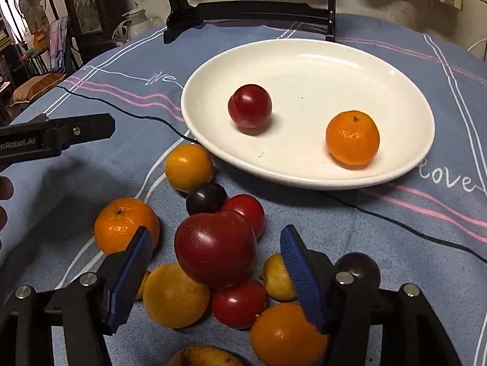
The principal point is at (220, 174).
Question: Tell me the coordinates of the large red apple in the camera's frame of reference, where the axes are x right, y down, z forward, in inches.
Answer: (0.0, 1.5, 4.2)

Question: Give the position of the red plum in the camera frame (x right, y down, z forward), in inches.
Answer: (1.0, -2.0, 7.7)

Question: Give me the signed offset of the mandarin from the camera along each of the axes x right, y down, z forward, in inches.
Answer: (3.8, -0.8, 6.1)

